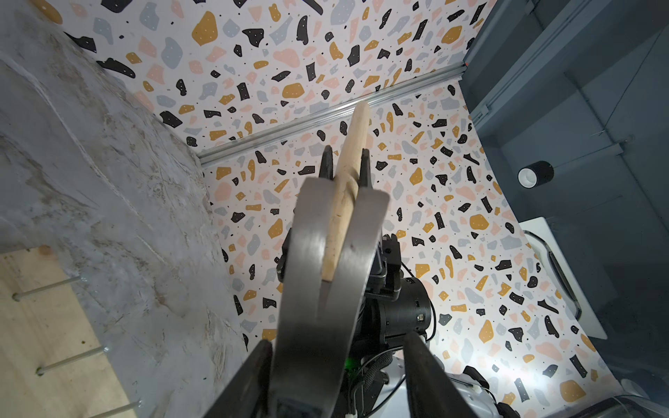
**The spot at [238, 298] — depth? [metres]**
Around 0.677 metres.

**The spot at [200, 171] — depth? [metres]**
Around 0.656 metres.

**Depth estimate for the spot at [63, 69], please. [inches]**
Around 12.5 inches.

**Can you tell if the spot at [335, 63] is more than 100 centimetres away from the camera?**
No.

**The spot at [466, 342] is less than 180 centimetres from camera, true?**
Yes.

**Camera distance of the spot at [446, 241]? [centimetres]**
Around 79.9 centimetres.

